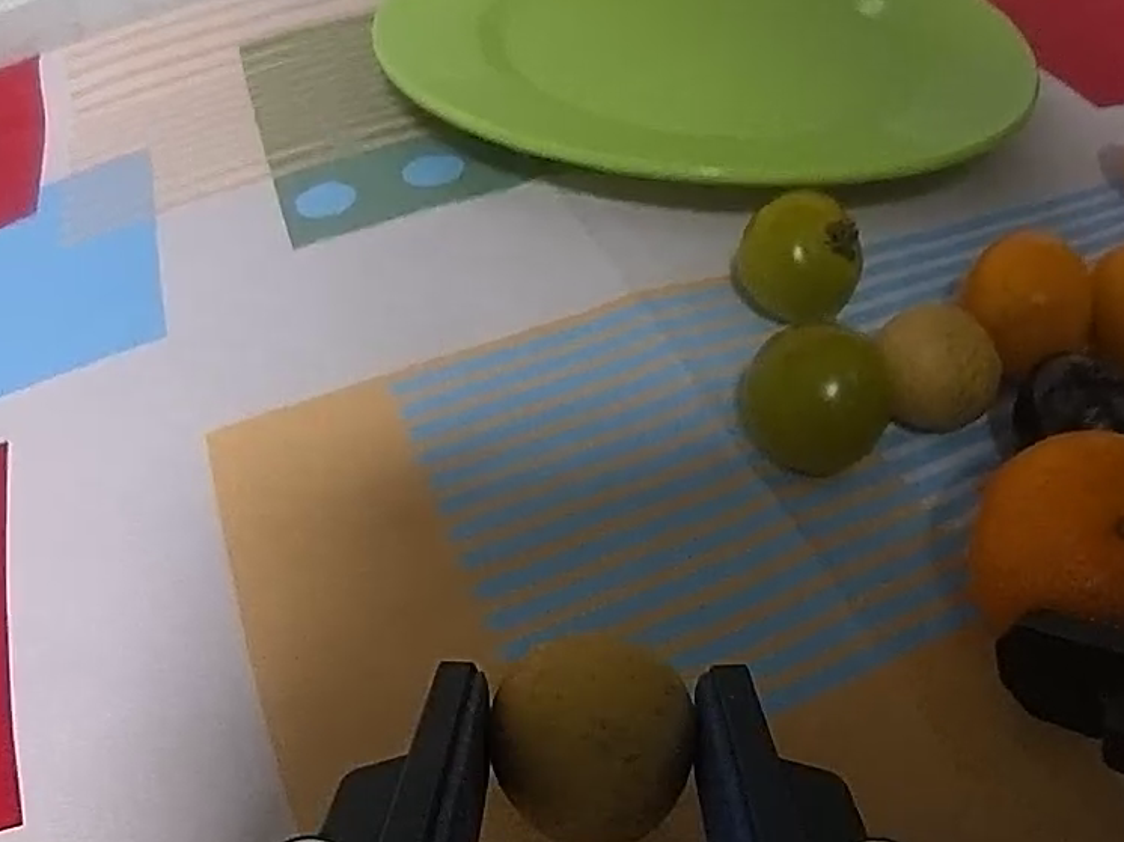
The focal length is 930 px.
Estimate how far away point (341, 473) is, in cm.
17.9
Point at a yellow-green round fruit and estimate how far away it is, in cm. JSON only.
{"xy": [588, 714], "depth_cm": 11.1}
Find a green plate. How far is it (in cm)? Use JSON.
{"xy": [630, 41], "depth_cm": 29.0}
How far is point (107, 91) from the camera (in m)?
0.285
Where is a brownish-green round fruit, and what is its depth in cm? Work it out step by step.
Location: (814, 402)
Opposite edges: (737, 399), (889, 399)
Apparent span = 889 - 737 = 152 px
True span ≈ 2.9 cm
Depth = focal length × true span / apparent span = 930 × 2.9 / 152 = 17.7 cm
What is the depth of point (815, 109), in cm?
26.2
